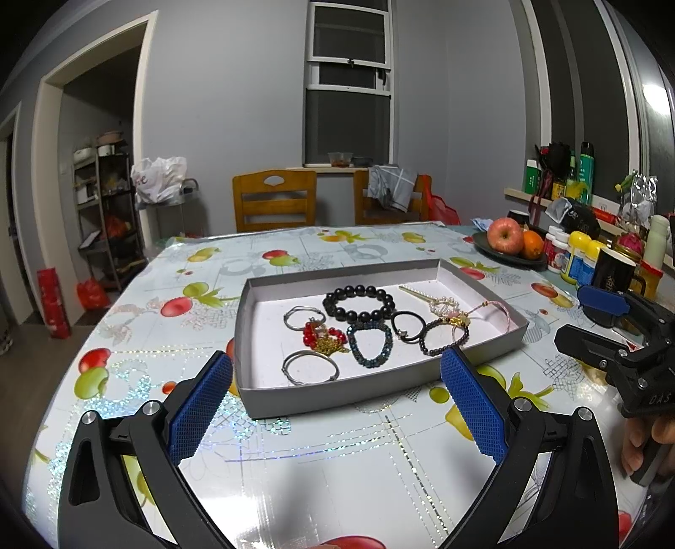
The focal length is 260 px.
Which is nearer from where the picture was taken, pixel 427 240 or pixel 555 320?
pixel 555 320

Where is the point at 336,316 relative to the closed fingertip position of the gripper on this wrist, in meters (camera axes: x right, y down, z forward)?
(-0.002, 0.008, 0.171)

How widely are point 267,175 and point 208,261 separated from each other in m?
0.842

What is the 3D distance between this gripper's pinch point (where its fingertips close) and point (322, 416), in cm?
9.2

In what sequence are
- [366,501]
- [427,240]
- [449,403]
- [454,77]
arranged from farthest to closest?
[454,77]
[427,240]
[449,403]
[366,501]

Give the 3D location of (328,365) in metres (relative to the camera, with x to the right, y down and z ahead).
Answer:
(-0.009, 0.081, 0.235)

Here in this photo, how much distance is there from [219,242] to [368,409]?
52.9 centimetres

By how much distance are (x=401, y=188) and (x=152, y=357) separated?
4.183 ft

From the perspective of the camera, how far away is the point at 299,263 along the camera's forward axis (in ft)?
1.537

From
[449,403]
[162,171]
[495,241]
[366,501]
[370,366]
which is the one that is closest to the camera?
[366,501]

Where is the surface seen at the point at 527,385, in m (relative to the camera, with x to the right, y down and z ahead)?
(0.188, 0.106, 0.193)

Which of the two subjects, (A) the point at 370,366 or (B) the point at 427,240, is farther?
(B) the point at 427,240

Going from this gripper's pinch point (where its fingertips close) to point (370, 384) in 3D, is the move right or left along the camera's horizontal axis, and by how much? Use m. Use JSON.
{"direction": "right", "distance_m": 0.025}

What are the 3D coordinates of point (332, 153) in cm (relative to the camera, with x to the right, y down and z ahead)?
(-3.0, -68.1, 129.7)

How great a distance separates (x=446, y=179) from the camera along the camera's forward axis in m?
1.462

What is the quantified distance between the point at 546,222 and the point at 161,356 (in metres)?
1.238

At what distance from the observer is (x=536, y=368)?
212 millimetres

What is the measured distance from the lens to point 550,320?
0.291 meters

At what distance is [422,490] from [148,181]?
130.9 centimetres

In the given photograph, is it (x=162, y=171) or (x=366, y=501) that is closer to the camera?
(x=366, y=501)

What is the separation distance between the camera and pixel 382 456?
5.94 inches

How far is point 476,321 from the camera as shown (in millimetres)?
296

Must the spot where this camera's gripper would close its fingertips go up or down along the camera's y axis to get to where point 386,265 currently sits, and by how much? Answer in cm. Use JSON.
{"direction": "up", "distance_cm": 5.5}

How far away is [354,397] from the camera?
18.9cm

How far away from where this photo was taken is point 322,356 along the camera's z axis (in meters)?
0.245

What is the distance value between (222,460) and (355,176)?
1279mm

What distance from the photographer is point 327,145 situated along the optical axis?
133.6cm
